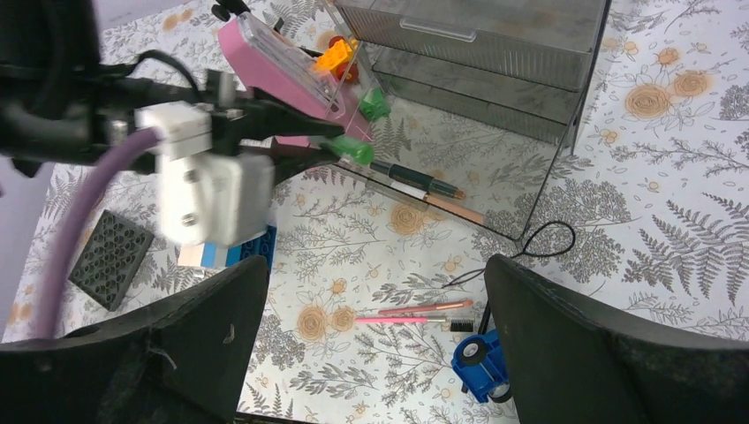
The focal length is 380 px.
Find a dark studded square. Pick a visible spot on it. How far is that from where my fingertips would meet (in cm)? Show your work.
Where the fingertips would meet: pixel (376, 263), depth ≈ 14.9 cm
Dark studded square: pixel (117, 243), depth ≈ 60.7 cm
Forward = object depth − fingertip depth = 60.7 − 14.9 = 45.8 cm
Right of the fingertips ≈ -41.7 cm
Down from the fingertips ≈ 2.5 cm
Straight-line distance = √(forward² + right² + down²) = √(45.8² + (-41.7)² + 2.5²) = 62.0 cm
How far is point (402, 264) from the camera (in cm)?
44.0
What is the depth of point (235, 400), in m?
0.116
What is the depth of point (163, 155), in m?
0.158
